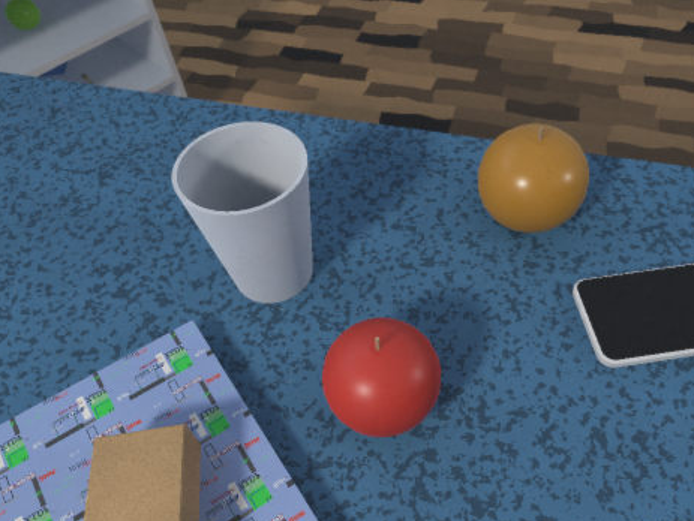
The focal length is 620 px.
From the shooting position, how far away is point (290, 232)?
41.3cm

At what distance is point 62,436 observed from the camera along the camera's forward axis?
0.403 metres

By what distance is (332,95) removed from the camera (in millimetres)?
1687

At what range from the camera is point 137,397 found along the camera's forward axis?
0.415m

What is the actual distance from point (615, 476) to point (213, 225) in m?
0.288

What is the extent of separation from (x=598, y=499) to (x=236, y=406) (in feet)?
0.756

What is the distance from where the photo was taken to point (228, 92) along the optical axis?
1.737 meters

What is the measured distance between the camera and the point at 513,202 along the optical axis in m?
0.443

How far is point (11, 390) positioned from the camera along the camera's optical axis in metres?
0.446

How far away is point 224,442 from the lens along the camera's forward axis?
38.8 centimetres

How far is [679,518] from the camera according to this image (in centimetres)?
34.0

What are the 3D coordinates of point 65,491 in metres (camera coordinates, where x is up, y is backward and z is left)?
(-0.139, -0.379, 0.168)

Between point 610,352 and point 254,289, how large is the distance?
251 mm

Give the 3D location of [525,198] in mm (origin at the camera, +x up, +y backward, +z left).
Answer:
(44, -437, -126)

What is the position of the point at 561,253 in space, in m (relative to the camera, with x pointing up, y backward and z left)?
(0.005, -0.471, -0.165)
